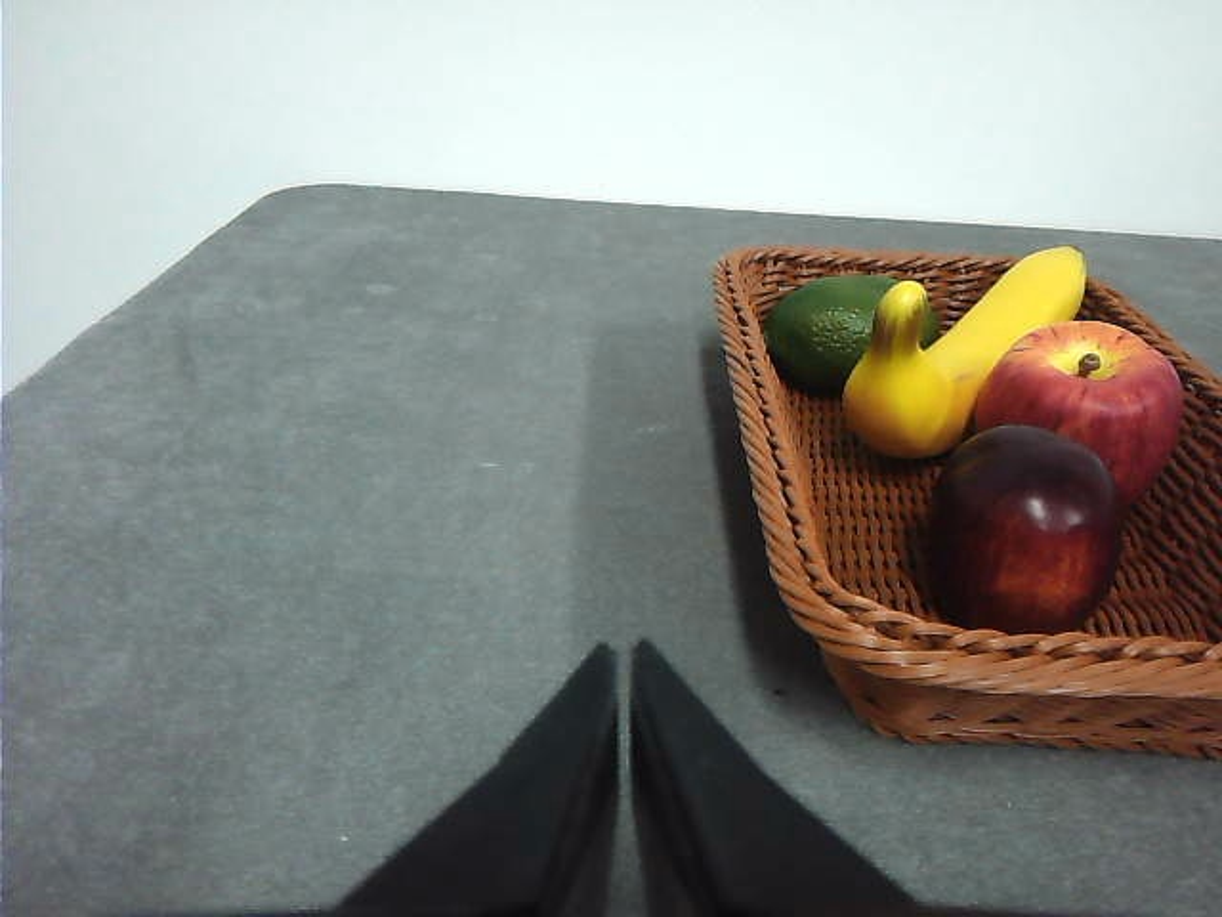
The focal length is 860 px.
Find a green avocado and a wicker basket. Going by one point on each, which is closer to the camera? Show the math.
Green avocado: at (829, 327), depth ~ 39.4 cm
Wicker basket: at (898, 661), depth ~ 21.0 cm
Comparison: 21.0 < 39.4
Closer to the camera: wicker basket
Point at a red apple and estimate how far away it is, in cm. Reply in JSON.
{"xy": [1085, 396], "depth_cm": 30.5}
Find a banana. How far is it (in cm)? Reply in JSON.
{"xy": [1012, 304], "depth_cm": 38.5}
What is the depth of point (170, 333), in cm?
45.7
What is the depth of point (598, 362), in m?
0.464
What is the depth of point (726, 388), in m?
0.444
